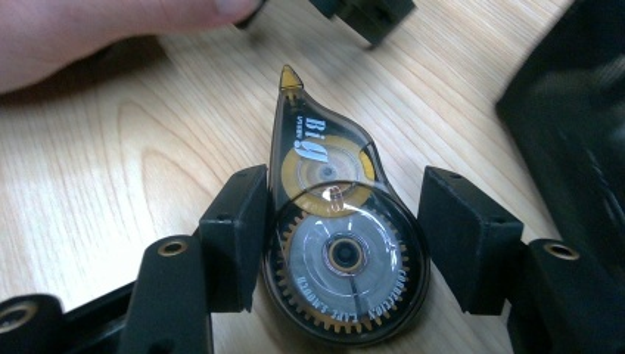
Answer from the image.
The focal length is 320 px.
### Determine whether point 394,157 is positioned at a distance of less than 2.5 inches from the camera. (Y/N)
N

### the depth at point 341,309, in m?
Roughly 0.079 meters

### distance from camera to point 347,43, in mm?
Roughly 155 millimeters

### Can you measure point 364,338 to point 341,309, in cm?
Roughly 0.9 centimeters

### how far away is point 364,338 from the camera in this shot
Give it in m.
Roughly 0.079 meters

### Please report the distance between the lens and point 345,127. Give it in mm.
Roughly 98 millimeters

